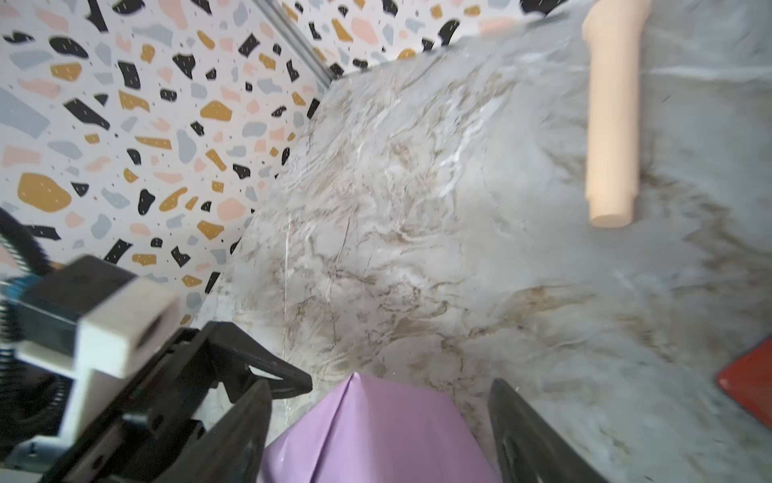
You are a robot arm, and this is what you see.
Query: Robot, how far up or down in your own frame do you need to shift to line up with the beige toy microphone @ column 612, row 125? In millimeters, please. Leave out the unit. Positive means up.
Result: 66
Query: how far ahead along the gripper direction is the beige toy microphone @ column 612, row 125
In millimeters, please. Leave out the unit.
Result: 168
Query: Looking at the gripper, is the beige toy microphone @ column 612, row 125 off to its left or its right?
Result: right
